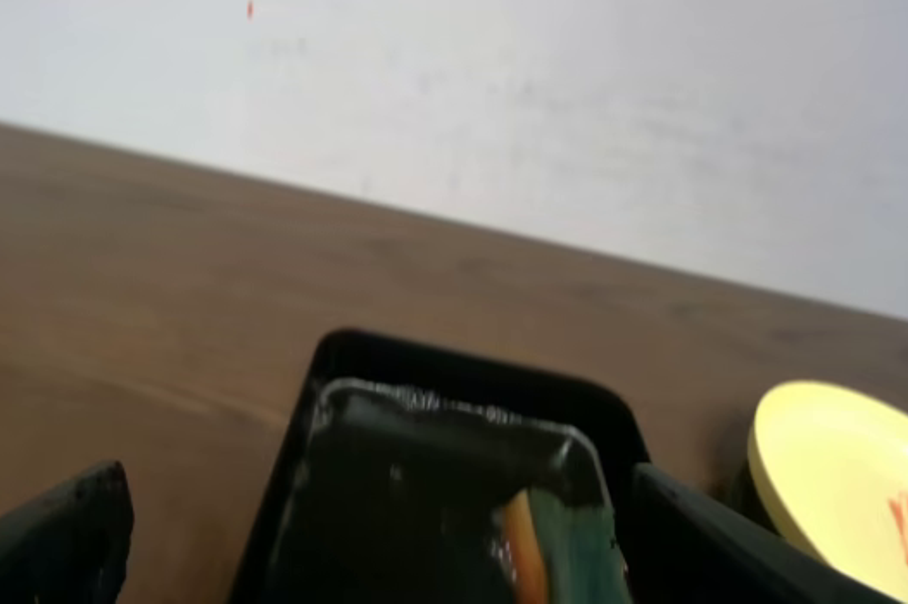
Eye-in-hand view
(1) How far is the fingertip position from the yellow plate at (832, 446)? A rough figure will do.
Solution: Around 40 cm, I'd say.
